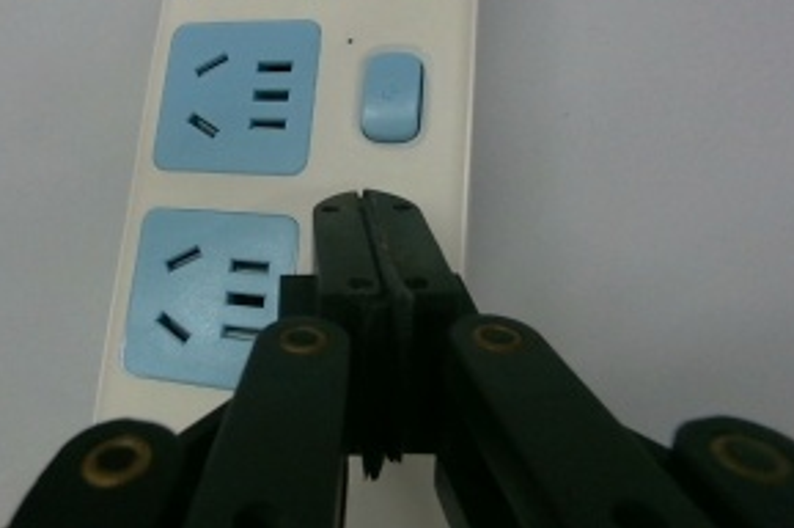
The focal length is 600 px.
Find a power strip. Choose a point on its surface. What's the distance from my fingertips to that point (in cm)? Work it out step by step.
Where the fingertips would meet: pixel (364, 240), depth ≈ 11.4 cm
Power strip: pixel (311, 83), depth ≈ 12.1 cm
Forward = object depth - fingertip depth = 12.1 - 11.4 = 0.7 cm
Right of the fingertips ≈ -1.0 cm
Down from the fingertips ≈ -3.1 cm
Distance = √(forward² + right² + down²) = √(0.7² + (-1.0)² + (-3.1)²) = 3.3 cm
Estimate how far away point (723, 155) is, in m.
0.128
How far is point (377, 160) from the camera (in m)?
0.115
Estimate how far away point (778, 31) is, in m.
0.131
